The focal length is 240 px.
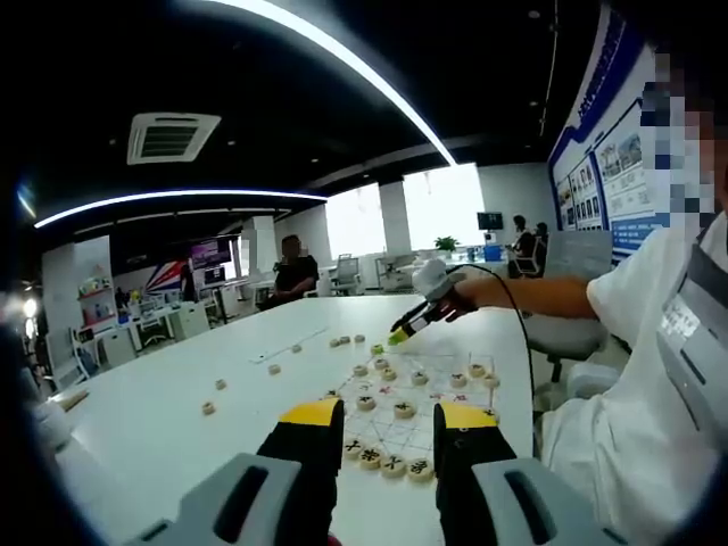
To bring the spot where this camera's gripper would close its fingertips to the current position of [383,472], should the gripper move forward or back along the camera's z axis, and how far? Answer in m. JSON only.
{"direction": "forward", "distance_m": 0.071}

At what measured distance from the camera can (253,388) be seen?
0.403 m

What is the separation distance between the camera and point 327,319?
871 mm

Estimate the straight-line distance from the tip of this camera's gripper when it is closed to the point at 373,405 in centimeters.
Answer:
23.3

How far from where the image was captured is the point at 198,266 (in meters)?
2.598

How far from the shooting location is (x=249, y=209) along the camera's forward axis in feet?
17.021

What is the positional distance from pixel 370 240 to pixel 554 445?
5.399 m

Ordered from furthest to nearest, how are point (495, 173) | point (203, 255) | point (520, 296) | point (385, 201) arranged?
point (385, 201)
point (495, 173)
point (203, 255)
point (520, 296)

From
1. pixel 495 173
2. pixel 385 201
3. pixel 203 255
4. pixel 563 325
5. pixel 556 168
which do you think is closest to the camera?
pixel 563 325

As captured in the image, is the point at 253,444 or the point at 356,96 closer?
the point at 253,444

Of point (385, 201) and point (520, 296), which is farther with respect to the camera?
point (385, 201)

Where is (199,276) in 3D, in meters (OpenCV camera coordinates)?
(-2.599, -0.251, 2.731)

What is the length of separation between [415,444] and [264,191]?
5.095 meters

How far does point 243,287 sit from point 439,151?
477.4cm

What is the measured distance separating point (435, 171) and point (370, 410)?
5.070m

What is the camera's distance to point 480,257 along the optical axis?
244.1cm

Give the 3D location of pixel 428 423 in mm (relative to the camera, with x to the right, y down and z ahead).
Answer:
(61, 166, 274)

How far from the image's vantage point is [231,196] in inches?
168.08

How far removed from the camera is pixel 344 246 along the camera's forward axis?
5736 millimetres

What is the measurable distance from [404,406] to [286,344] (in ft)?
1.522

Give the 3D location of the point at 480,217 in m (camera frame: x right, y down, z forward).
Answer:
(1.891, -1.454, 4.141)

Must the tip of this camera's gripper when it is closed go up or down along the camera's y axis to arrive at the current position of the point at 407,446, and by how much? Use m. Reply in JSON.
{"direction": "down", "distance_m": 0.126}

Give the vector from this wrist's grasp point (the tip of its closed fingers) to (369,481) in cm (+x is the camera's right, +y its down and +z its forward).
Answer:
(-1.0, 14.1, 6.8)

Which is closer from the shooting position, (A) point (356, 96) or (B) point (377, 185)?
(A) point (356, 96)

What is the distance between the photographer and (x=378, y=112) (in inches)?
101.62

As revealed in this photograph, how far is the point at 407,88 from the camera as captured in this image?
2023 millimetres

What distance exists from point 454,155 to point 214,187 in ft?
14.603
